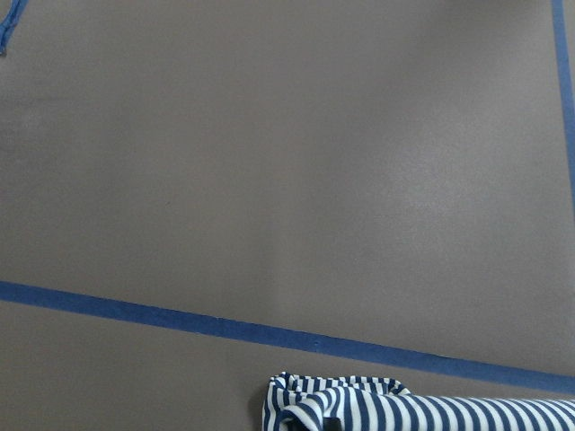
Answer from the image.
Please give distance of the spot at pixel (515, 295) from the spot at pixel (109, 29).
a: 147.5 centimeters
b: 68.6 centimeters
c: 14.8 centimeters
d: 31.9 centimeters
d
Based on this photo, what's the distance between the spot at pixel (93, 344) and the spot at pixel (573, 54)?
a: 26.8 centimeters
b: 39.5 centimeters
b
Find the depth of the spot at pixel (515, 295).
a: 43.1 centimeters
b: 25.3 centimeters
b
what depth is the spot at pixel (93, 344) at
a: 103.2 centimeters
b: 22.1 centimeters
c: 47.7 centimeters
b
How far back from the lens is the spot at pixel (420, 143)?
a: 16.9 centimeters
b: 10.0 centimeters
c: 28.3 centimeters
c
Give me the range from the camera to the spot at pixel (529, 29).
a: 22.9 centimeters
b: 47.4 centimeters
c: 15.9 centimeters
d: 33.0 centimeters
d
